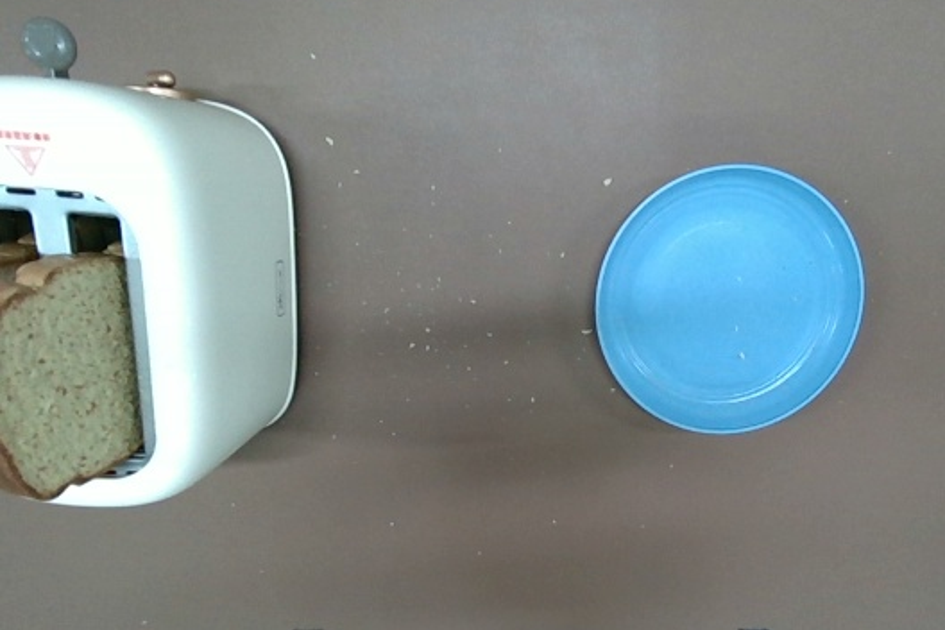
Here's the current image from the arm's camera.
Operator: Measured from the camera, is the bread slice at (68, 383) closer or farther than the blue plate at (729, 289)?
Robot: Closer
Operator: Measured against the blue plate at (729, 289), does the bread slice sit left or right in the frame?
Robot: Left
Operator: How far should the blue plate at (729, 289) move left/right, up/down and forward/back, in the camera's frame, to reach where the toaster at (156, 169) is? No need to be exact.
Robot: Left by 13 inches, up by 1 inch, back by 7 inches
